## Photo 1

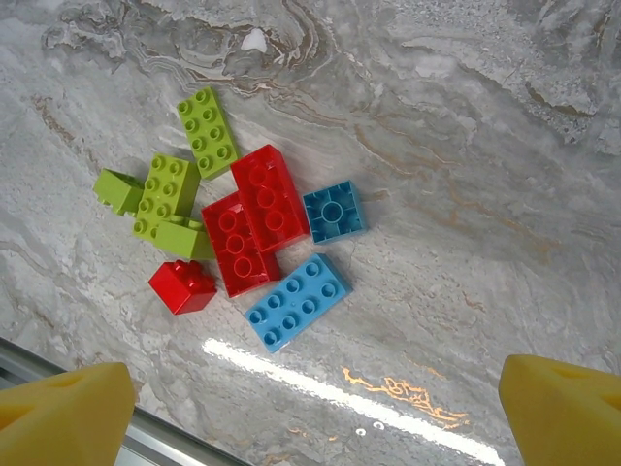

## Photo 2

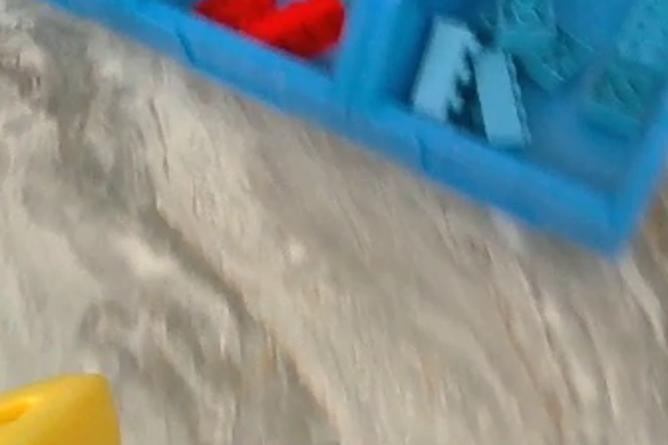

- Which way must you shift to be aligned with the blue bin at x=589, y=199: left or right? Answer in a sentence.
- To line up with the blue bin at x=589, y=199, the gripper must shift right.
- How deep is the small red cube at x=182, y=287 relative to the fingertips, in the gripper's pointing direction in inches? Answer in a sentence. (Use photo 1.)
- For the fingertips to be even with the small red cube at x=182, y=287, the arm must advance 5.5in.
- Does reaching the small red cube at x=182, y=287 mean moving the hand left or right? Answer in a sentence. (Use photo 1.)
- Aligning the TCP with the small red cube at x=182, y=287 requires a shift to the left.
